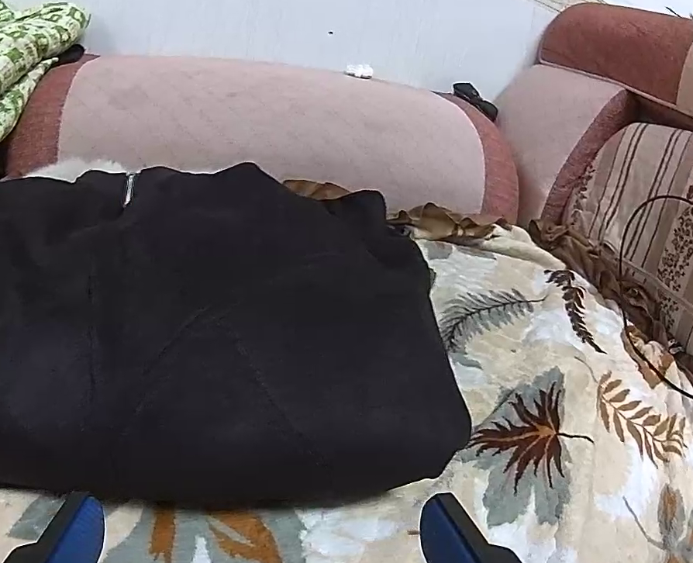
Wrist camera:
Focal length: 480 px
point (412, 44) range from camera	89.1cm
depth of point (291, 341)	22.7cm
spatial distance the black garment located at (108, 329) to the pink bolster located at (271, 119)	49.6cm
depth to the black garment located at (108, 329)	19.5cm
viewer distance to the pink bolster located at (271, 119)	62.6cm
